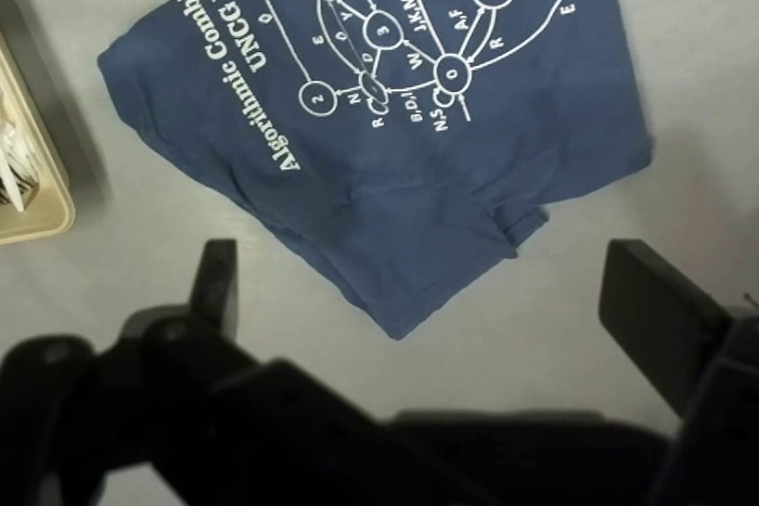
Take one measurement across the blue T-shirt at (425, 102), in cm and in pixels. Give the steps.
Physical span: about 30.8 cm
Edges: (220, 191), (620, 19)
Apparent span = sqrt((620 - 220)^2 + (191 - 19)^2) = 435 px
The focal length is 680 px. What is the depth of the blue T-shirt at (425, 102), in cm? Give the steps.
Distance from the camera = focal length * physical span / apparent span = 680 * 30.8 / 435 = 48.1 cm
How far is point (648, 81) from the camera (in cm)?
46.2
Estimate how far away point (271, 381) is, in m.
0.095
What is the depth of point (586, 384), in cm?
59.3
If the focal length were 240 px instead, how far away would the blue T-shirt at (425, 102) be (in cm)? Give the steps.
Distance from the camera = focal length * physical span / apparent span = 240 * 30.8 / 435 = 17.0 cm
